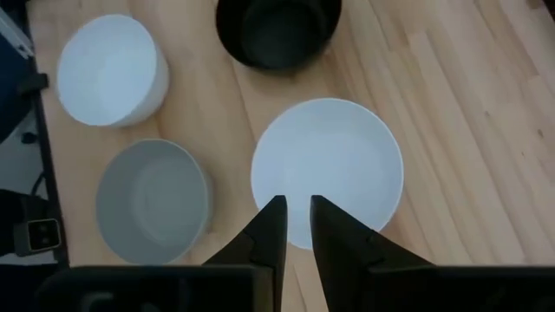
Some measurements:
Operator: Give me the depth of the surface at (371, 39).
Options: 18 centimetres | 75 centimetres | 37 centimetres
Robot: 37 centimetres
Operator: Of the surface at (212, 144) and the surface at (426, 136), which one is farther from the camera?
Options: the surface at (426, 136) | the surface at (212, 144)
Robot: the surface at (212, 144)
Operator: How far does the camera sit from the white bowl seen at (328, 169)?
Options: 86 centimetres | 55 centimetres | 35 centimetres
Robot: 35 centimetres
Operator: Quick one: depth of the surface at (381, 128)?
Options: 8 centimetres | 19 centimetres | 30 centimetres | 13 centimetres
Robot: 30 centimetres
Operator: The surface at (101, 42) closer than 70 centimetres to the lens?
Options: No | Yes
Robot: Yes
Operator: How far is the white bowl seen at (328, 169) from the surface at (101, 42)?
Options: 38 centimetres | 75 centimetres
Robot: 38 centimetres
